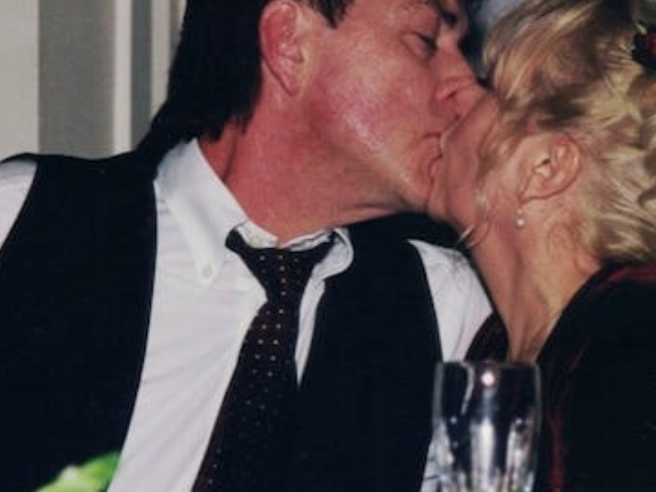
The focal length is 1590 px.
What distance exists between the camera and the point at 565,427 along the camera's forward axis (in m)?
1.43

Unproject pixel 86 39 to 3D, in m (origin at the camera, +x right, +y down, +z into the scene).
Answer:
(-0.35, -0.30, 2.30)

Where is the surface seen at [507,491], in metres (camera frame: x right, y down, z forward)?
(0.11, 0.15, 1.00)

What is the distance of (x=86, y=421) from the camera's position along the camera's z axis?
183 centimetres

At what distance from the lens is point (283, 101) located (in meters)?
2.12

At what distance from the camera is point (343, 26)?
81.6 inches

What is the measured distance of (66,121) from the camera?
2250 mm

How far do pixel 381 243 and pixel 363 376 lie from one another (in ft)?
0.74

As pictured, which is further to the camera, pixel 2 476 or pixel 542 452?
pixel 2 476

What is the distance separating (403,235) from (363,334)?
24 cm

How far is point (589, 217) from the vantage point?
1.70m

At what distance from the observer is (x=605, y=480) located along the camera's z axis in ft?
4.47

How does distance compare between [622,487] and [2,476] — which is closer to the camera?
[622,487]

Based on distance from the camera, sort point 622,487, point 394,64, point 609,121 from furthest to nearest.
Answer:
point 394,64, point 609,121, point 622,487

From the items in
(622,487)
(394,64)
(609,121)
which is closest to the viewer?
(622,487)

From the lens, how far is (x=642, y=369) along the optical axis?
1.42 meters

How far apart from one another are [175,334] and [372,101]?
0.41 m

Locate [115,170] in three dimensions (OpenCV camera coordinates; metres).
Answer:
(-0.26, -0.09, 1.98)

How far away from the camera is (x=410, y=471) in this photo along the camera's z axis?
1.94 meters

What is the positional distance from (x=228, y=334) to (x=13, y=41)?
0.54 meters

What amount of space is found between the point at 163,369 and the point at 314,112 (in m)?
0.42

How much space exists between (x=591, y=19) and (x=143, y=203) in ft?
1.99
